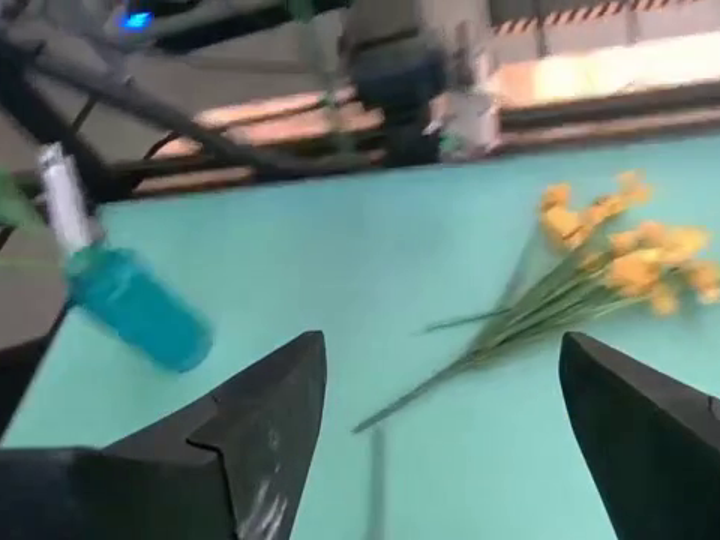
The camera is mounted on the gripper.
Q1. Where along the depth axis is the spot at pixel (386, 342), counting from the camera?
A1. The spot at pixel (386, 342) sits about 0.397 m away.

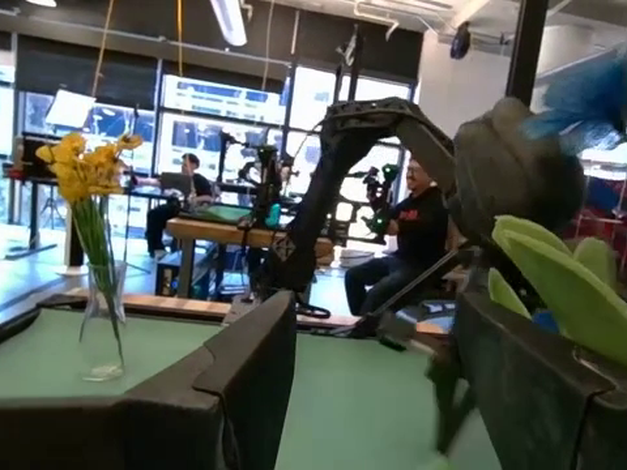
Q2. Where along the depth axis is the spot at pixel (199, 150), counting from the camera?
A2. The spot at pixel (199, 150) sits about 4.320 m away.

